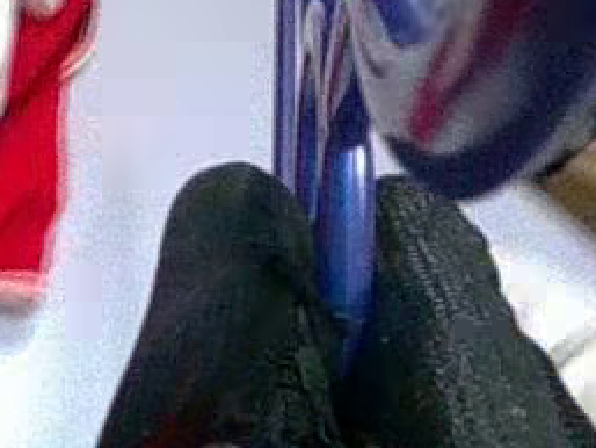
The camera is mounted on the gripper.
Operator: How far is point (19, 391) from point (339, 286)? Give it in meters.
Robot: 0.286 m
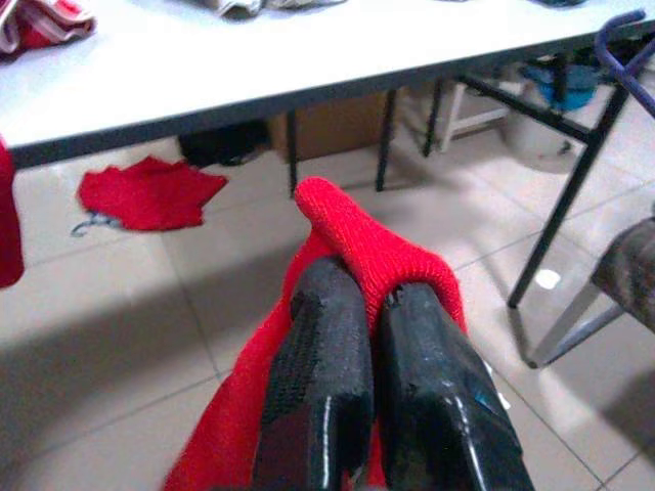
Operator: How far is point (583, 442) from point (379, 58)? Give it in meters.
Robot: 0.889 m
